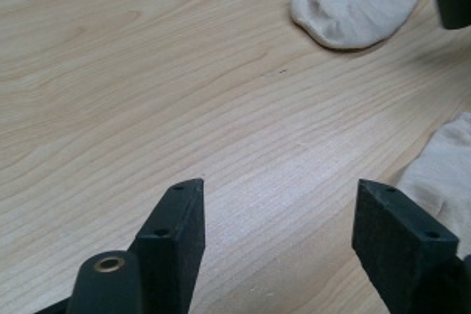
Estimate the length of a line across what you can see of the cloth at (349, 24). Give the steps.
Actual size ≈ 7.5 cm
Edge pixels: (300, 24), (400, 24)
Apparent size = 400 - 300 = 100 px
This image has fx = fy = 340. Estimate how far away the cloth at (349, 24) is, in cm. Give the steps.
Depth = focal length × actual size / apparent size = 340 × 7.5 / 100 = 25.5 cm
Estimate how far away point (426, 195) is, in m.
0.16
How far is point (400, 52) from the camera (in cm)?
24.4
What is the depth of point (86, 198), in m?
0.16
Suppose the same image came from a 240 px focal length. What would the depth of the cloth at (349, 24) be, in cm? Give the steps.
Depth = focal length × actual size / apparent size = 240 × 7.5 / 100 = 18.0 cm
